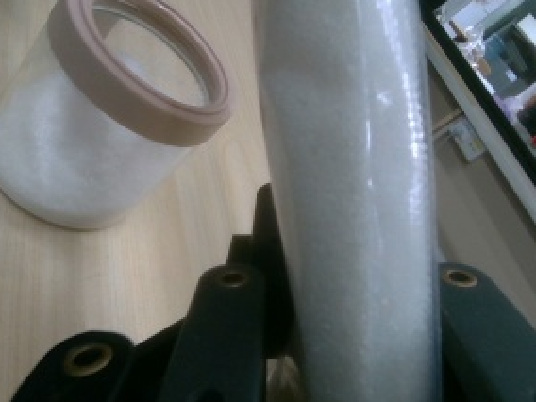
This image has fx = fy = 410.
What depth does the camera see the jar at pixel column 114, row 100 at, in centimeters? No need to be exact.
I'd estimate 15 centimeters.

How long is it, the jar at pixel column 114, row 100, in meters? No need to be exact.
Roughly 0.11 meters at its longest.

